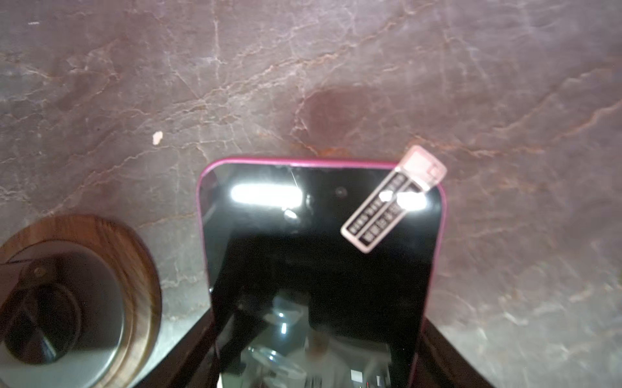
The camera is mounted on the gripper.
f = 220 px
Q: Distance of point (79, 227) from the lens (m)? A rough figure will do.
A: Close to 0.11 metres.
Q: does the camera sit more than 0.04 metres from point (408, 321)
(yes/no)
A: Yes
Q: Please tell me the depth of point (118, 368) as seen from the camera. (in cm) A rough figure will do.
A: It's 11 centimetres away.
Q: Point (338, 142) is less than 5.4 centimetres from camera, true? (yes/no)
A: No
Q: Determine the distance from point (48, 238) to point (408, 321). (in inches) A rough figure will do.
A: Around 7 inches.
